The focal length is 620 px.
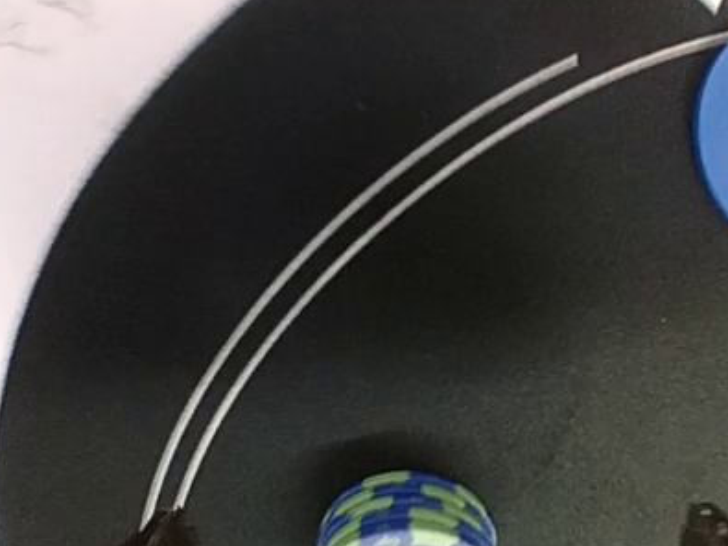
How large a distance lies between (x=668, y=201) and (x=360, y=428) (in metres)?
0.080

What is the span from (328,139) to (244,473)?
0.075 metres

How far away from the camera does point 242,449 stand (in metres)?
0.133

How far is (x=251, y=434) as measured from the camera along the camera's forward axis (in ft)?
0.433

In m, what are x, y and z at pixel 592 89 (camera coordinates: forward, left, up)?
(0.112, -0.044, 0.036)

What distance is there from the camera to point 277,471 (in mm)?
133

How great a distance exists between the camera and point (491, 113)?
4.52 inches

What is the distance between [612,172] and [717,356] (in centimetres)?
4.9

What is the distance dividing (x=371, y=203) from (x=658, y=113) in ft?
0.199

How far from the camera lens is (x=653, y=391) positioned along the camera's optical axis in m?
0.123

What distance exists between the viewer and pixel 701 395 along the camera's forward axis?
0.123 meters

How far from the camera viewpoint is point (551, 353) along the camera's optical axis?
4.85 inches

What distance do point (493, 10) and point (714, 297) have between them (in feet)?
0.250

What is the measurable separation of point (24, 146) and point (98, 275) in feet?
0.113

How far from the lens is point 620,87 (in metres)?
0.111

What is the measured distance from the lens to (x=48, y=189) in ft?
0.417

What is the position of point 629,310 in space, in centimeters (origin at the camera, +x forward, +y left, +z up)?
(12.0, -5.4, -0.8)

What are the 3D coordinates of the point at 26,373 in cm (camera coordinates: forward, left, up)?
(13.5, 8.1, -2.5)
